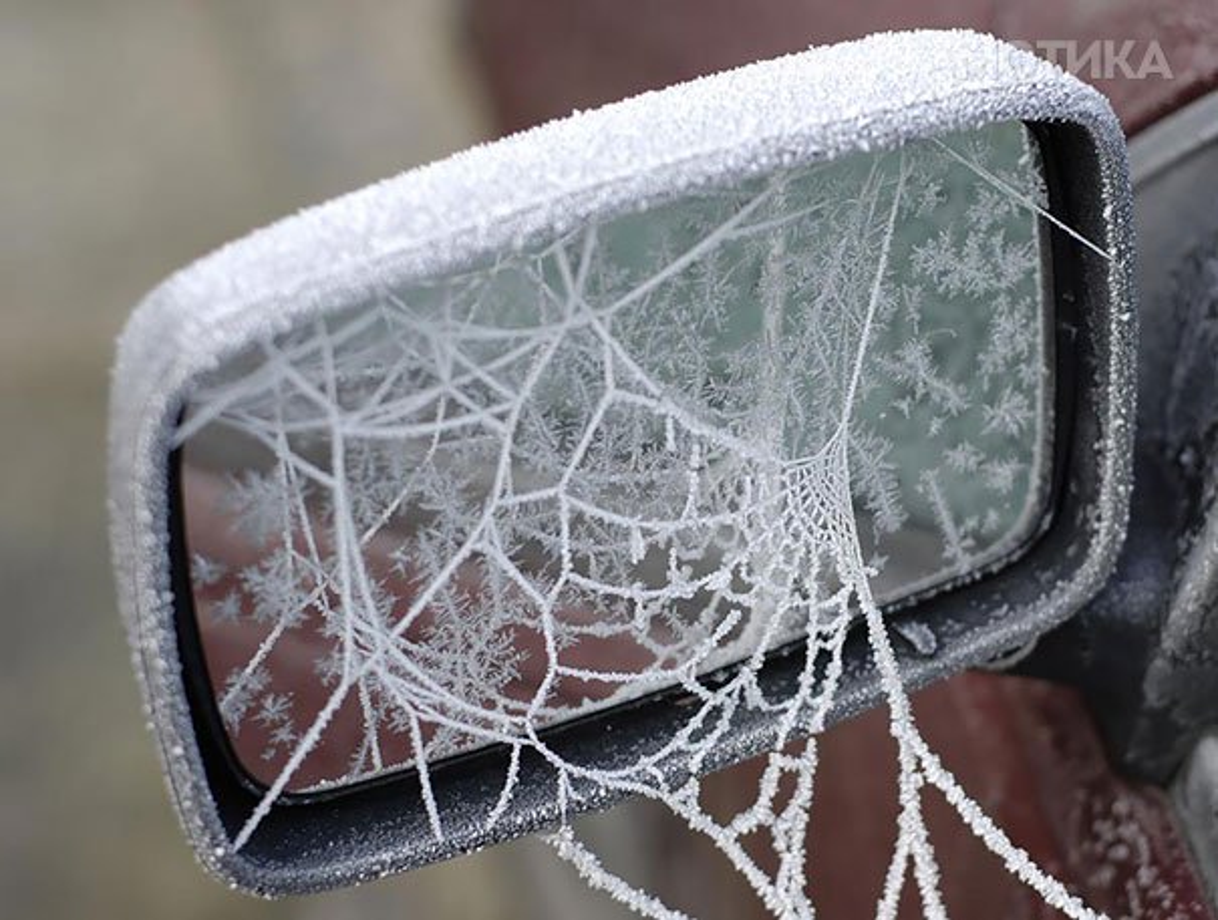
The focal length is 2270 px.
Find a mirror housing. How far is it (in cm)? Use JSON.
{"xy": [536, 210], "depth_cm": 35.7}
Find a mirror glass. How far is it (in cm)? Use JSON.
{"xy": [619, 455], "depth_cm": 41.6}
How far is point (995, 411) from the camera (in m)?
0.49
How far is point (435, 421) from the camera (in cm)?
39.7
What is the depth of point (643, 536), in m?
0.43
